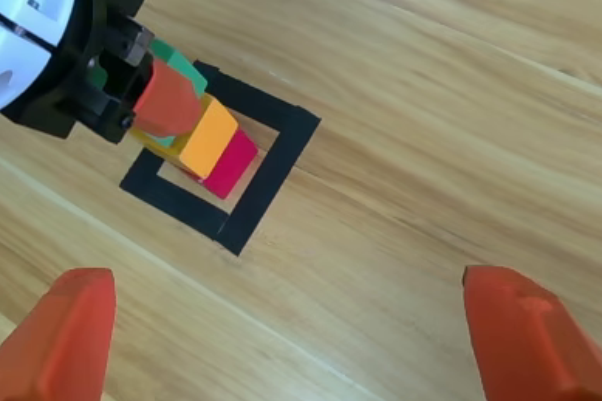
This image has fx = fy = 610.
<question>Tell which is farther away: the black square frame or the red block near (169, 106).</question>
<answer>the black square frame</answer>
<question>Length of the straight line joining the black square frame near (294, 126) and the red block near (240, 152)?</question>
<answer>4.4 cm</answer>
